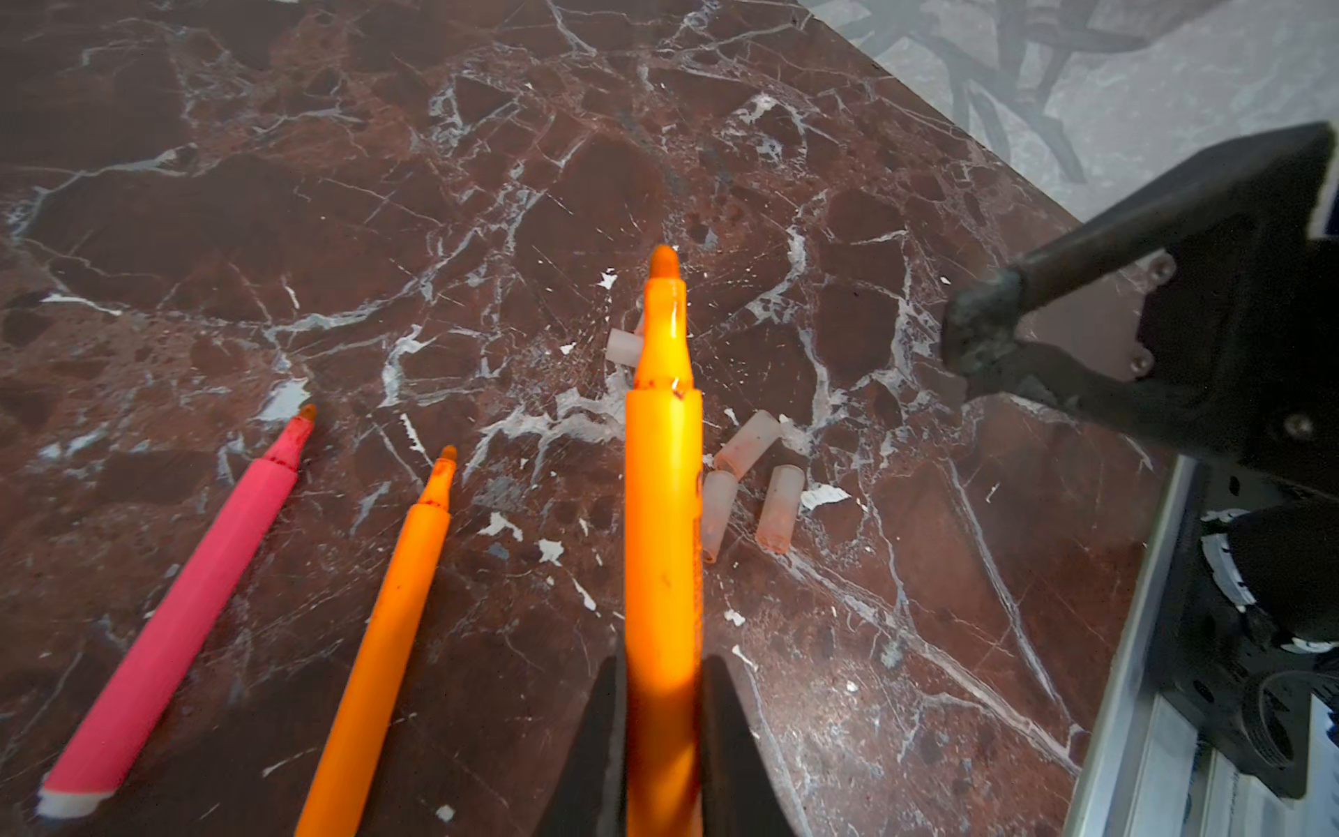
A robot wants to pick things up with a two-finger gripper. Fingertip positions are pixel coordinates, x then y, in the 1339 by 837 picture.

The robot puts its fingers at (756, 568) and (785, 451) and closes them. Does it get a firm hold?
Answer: Yes

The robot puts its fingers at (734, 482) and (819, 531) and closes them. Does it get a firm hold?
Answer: No

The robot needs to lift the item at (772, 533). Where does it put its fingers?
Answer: [[764, 571], [790, 455]]

